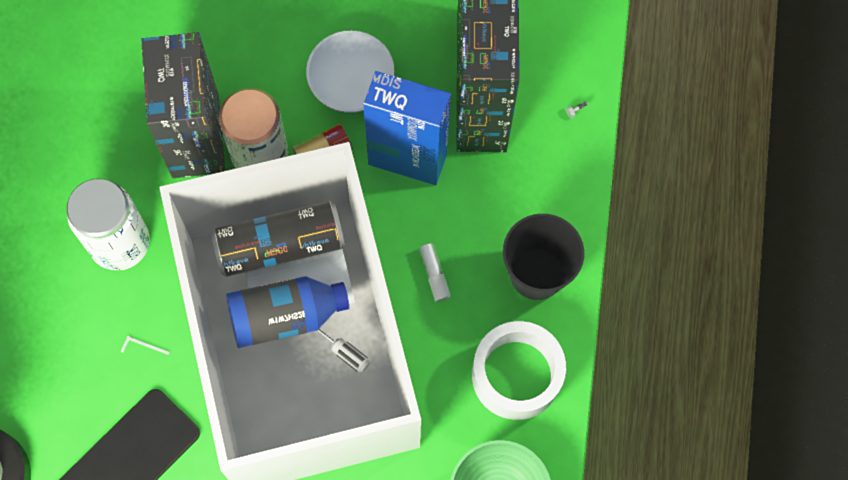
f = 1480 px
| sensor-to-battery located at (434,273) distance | 1.65 meters |
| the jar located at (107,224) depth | 1.55 meters |
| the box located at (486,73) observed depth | 1.51 meters |
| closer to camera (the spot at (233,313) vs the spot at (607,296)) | The spot at (233,313) |
